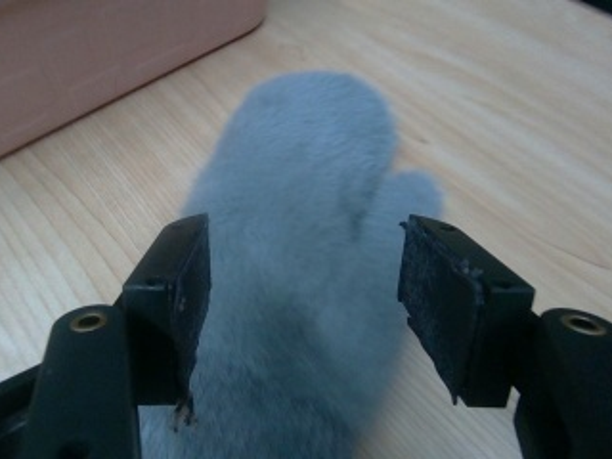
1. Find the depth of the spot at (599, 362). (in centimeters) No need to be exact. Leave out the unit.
6
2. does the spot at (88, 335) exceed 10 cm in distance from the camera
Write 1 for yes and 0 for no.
0
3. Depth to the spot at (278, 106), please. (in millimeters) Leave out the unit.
227
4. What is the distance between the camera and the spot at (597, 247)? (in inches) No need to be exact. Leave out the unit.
8
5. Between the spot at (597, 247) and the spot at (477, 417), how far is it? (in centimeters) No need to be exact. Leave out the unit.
10
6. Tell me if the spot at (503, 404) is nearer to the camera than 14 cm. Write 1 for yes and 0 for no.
1
